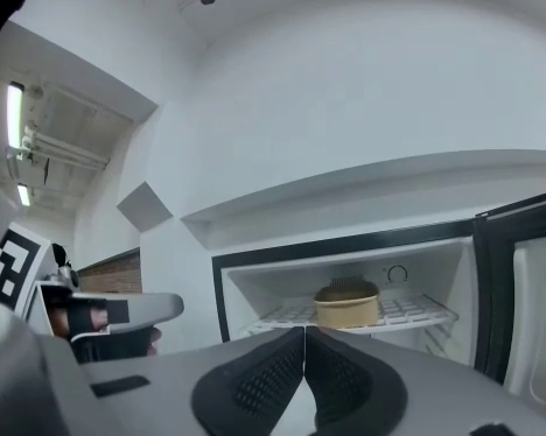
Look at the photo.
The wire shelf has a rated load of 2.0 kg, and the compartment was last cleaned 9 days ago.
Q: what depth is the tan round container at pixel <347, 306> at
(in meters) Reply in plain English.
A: Depth: 0.220 meters.
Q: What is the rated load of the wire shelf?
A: 2.0 kg
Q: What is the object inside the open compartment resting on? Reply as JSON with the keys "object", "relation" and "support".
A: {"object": "tan round container", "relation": "on", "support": "white wire shelf"}
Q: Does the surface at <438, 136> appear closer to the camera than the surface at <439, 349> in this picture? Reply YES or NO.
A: NO
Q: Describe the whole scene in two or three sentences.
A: A gripper with black textured fingertips is in front of an open white compartment with a dark frame, and a tan round container sits inside on a white wire shelf. The surrounding walls are white, and part of a ceiling with lit tube lights and pipes shows at the upper left. Another gripper-like device with a black-and-white square marker is at the left edge.
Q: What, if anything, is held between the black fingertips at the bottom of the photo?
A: Nothing is held between the black fingertips.
